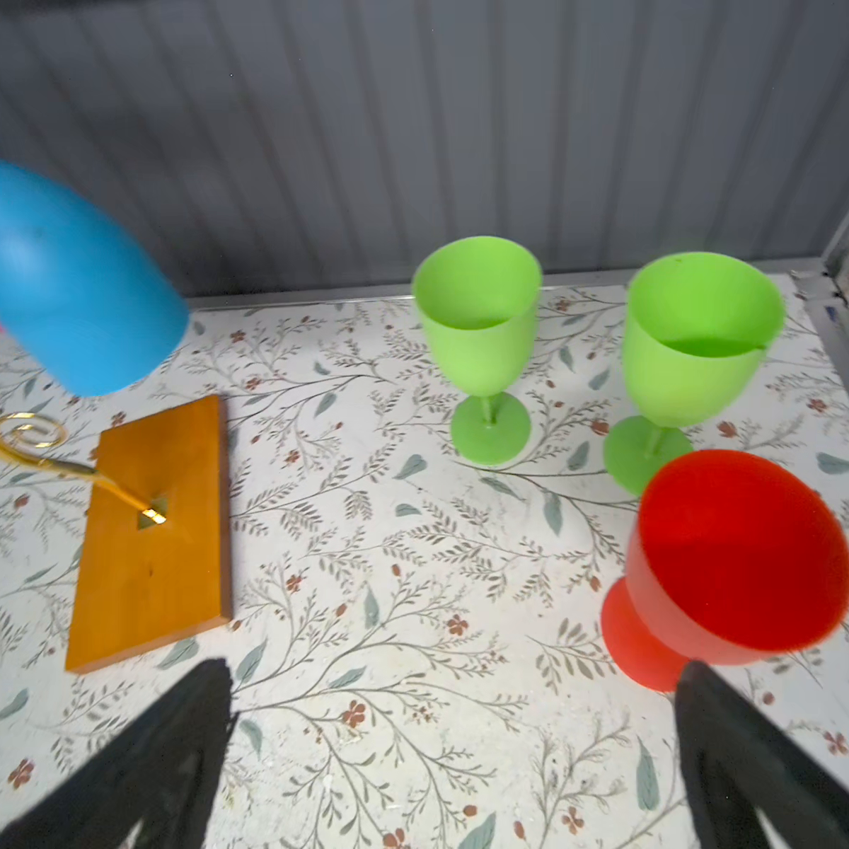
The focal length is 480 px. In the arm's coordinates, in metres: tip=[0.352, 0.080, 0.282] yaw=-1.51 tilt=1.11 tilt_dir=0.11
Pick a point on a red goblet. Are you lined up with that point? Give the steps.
Red goblet: at (740, 550)
Spot straight below the gripper: (505, 766)
Error right in the picture ≈ 0.135 m
Error up in the picture ≈ 0.085 m
Picture right, in the arm's axes = (cos(yaw), sin(yaw)) = (cos(-1.51), sin(-1.51)) = (0.061, -0.998)
Picture up, in the arm's axes = (-sin(yaw), cos(yaw)) = (0.998, 0.061)
Move = error right × picture right + error up × picture up = 0.135 × (0.061, -0.998) + 0.085 × (0.998, 0.061) = (0.093, -0.130) m
Goal = tip + move = (0.352, 0.080) + (0.093, -0.130) = (0.445, -0.050) m
Distance to move = √(0.093² + (-0.130)²) = 0.160 m
Lined up (within 0.02 m)? 0.160 ≥ 0.02, so no
